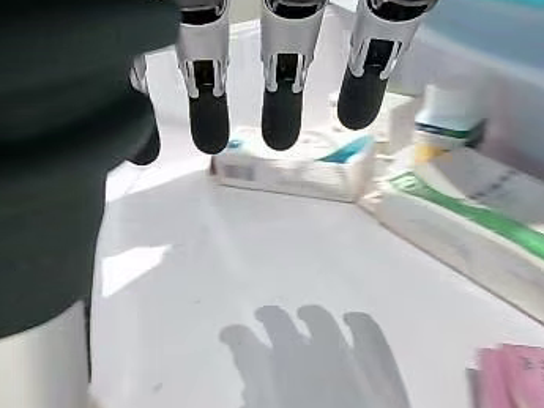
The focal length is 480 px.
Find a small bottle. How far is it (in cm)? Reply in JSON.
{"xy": [450, 122], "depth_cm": 35.4}
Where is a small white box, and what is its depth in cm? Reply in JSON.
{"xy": [328, 166], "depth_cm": 36.4}
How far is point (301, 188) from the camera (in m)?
0.383
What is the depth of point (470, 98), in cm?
34.8
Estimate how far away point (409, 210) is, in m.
0.315
